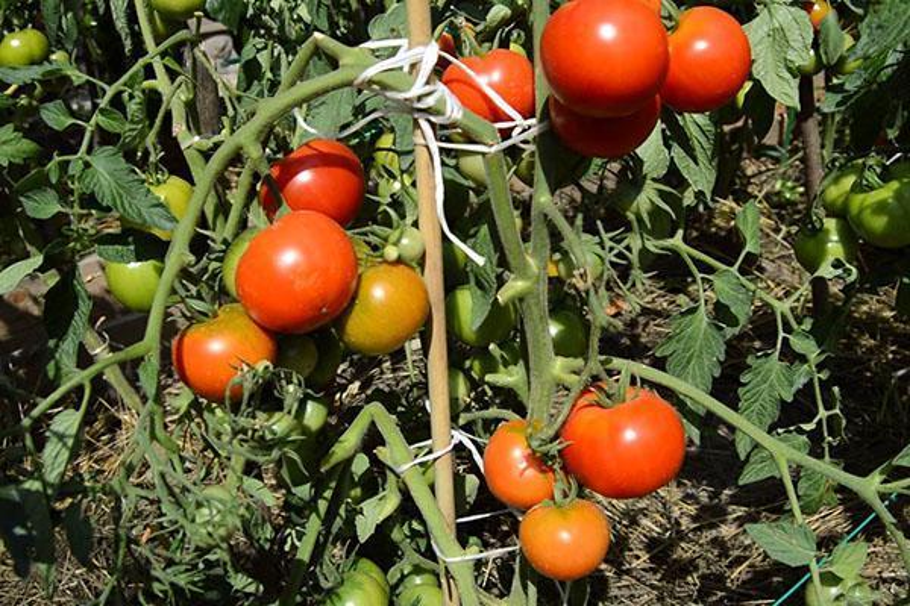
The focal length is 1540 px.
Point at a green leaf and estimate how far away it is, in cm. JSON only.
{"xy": [65, 321], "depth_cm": 98.4}
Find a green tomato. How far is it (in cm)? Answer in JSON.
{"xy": [487, 326], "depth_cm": 103.8}
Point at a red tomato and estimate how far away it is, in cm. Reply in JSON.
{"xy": [624, 444], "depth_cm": 90.3}
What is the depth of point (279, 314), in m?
0.875
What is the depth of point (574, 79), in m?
0.835
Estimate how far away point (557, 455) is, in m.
0.964
